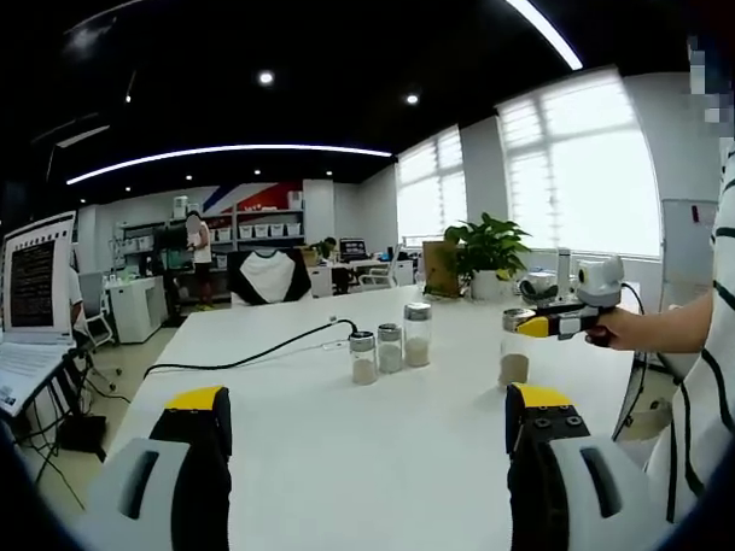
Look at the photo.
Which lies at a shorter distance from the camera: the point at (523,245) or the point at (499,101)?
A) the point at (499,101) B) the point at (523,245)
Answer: B
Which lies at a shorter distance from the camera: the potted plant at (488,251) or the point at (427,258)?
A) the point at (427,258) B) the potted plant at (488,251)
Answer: B
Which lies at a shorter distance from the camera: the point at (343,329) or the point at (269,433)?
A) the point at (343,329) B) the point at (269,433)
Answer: B
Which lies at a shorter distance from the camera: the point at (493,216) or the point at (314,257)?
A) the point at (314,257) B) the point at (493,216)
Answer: B
